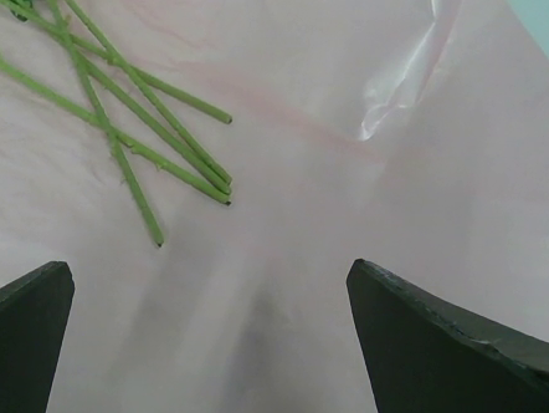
Tell me how much farther the gripper must advance to line up with the paper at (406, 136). I need it in m.
=> 0.138 metres
Is the paper rightward of where the gripper currently is? True or false?
=> true
